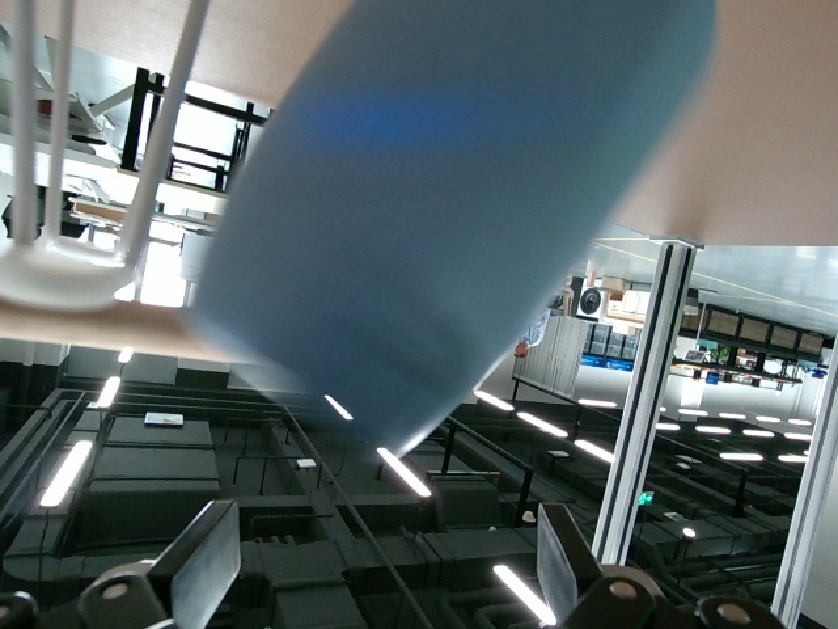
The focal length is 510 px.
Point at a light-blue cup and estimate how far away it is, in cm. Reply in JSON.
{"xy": [432, 210], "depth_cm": 11.4}
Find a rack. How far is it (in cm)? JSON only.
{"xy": [59, 273], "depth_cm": 12.5}
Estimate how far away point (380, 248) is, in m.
0.112
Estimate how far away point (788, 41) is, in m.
0.217
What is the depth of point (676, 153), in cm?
39.0
